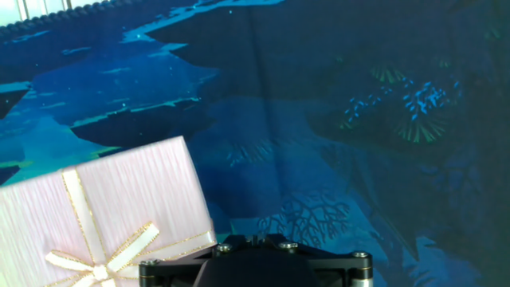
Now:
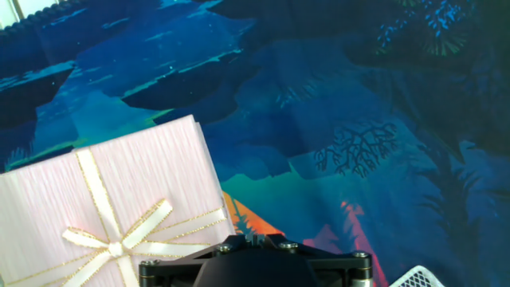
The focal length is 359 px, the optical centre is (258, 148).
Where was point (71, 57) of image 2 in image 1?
[27, 78]
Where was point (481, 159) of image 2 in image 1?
[438, 259]
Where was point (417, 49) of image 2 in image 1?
[387, 129]
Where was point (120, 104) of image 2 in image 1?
[69, 133]
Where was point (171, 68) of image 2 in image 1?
[124, 105]
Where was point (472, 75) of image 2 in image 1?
[445, 168]
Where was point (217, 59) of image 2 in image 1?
[173, 104]
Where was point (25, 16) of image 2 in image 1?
out of view
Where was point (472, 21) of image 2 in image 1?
[456, 110]
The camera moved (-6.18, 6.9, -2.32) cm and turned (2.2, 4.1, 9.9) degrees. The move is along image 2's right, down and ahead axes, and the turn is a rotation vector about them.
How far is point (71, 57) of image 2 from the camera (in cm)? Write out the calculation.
Same point in image 1: (27, 78)
Lens distortion: small
Without the rotation = (27, 78) rotated by (-2.2, -4.1, -9.9) degrees = (-18, 134)
Parallax in x = -18 - 71 = -89 px
Pixels from centre = -18 - 258 = -276 px
Depth = (focal length * move right - pixels from centre * move ahead) / parallax = (359 * (-6.18) - (-276) * (-2.32)) / (-89) = (-2218.62 - 640.32) / (-89) = -2858.94 / (-89) = 32.1 cm
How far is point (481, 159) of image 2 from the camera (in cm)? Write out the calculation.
Same point in image 1: (438, 259)
Lens distortion: small
Without the rotation = (438, 259) rotated by (-2.2, -4.1, -9.9) degrees = (426, 240)
Parallax in y = 240 - 159 = 81 px
Pixels from centre = 240 - 148 = 92 px
Depth = (focal length * move down - pixels from centre * move ahead) / parallax = (359 * 6.9 - 92 * (-2.32)) / 81 = (2477.1 - (-213.44)) / 81 = 2690.54 / 81 = 33.2 cm
